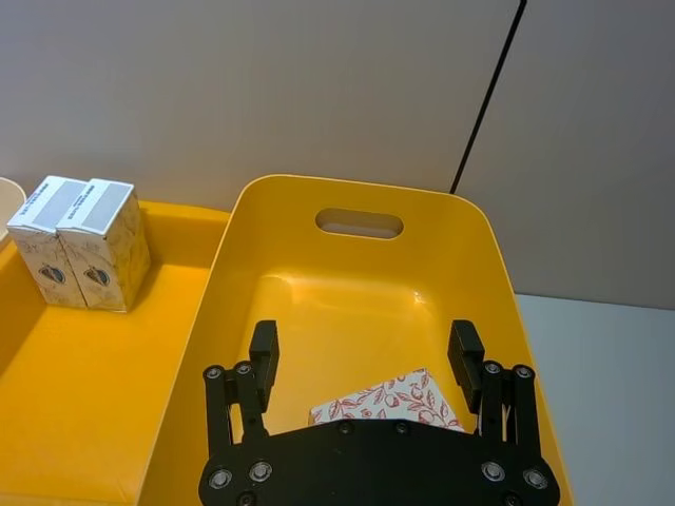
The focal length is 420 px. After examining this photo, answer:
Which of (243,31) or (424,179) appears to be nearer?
(243,31)

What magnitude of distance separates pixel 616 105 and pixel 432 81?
0.133 m

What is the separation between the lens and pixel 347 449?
0.374 ft

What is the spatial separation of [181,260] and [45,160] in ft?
0.465

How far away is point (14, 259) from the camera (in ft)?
1.044

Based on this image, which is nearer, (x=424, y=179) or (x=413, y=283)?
(x=424, y=179)

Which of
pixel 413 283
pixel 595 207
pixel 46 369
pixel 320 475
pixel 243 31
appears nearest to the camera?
pixel 320 475

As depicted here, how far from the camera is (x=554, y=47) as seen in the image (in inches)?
10.51

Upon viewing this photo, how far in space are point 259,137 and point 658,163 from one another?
0.316 meters

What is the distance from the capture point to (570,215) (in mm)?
366

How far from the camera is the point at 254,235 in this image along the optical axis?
0.369 meters

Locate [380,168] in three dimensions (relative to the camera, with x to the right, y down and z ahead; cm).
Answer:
(3.4, -7.0, 34.2)

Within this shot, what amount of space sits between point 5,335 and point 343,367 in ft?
0.881

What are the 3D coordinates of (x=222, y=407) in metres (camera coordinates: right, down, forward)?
(-0.038, 0.051, 0.135)

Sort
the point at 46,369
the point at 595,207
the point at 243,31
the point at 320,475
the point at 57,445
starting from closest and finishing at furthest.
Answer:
the point at 320,475, the point at 243,31, the point at 57,445, the point at 46,369, the point at 595,207

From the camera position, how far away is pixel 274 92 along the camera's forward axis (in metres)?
0.300

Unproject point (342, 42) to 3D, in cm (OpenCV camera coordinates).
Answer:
(0.2, -13.9, 27.2)

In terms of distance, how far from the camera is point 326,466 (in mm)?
110

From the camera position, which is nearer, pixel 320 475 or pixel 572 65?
pixel 320 475

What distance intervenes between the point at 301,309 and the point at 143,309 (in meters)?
0.143

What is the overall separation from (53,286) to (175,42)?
0.222 meters

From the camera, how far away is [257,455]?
112 millimetres

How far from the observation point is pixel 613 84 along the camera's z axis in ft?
0.923
